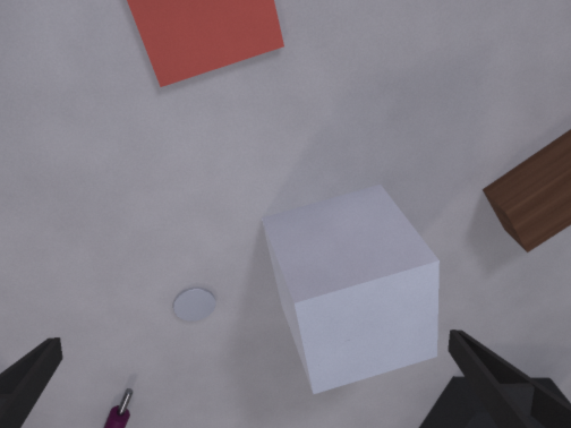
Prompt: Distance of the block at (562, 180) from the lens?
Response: 23.6 cm

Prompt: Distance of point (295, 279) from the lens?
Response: 19.8 cm

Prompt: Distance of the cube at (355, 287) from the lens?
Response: 19.1 cm

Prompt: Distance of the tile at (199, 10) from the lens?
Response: 17.6 cm

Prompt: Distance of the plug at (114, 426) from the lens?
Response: 26.7 cm

